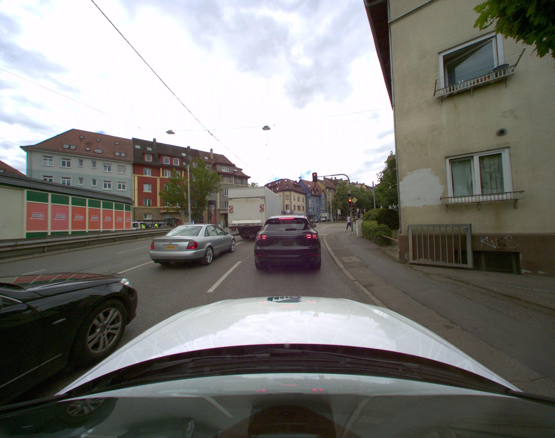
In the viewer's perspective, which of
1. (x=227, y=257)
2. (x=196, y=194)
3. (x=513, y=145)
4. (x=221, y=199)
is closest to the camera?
(x=513, y=145)

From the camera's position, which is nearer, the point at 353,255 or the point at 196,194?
the point at 353,255

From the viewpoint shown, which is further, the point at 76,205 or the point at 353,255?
the point at 76,205

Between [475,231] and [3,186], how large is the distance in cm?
1907

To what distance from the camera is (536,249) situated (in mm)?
4737

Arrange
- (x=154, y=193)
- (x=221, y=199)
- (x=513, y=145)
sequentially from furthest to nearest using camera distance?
(x=221, y=199) → (x=154, y=193) → (x=513, y=145)

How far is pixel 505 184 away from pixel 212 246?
28.0 ft

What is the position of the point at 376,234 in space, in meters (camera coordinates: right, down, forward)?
(4.02, 0.68, 8.81)

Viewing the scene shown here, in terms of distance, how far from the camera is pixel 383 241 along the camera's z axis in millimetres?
8504

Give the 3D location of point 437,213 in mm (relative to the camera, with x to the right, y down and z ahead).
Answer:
(4398, -117, 5854)

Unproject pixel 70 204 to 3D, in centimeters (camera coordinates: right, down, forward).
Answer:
(-1351, -83, 1334)

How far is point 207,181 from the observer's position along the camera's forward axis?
3008 cm

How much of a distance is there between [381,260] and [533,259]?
10.5 ft

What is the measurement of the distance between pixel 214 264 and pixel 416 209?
6600 millimetres

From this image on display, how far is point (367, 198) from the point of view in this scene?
67814 mm

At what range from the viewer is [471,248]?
211 inches

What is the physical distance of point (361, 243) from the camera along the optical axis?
398 inches

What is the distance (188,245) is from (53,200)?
12.3 metres

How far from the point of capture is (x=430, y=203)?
5.93 metres

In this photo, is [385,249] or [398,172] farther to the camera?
[385,249]

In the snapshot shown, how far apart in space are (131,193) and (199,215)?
22.9m

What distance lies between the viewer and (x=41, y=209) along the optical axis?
459 inches

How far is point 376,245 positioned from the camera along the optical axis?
9095 mm
